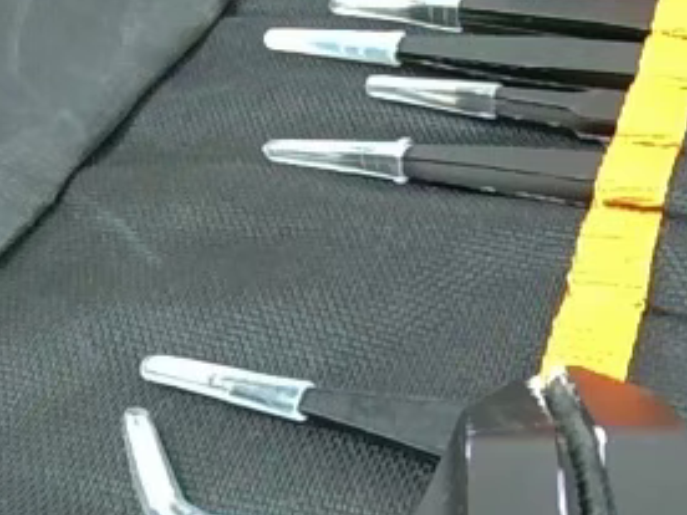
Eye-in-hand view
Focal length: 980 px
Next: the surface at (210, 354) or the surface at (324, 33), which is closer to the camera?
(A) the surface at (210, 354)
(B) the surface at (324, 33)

(A) the surface at (210, 354)

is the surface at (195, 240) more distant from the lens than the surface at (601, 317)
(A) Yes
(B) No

(A) Yes

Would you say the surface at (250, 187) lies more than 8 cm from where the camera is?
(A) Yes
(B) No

(A) Yes

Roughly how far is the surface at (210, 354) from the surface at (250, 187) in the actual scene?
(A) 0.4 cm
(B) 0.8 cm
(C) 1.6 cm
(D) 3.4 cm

(D) 3.4 cm

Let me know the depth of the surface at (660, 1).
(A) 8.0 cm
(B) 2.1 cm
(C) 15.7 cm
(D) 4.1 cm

(C) 15.7 cm

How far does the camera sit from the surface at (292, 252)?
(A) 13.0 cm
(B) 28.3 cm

(A) 13.0 cm

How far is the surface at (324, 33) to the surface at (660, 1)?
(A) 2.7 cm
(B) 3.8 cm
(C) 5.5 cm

(C) 5.5 cm

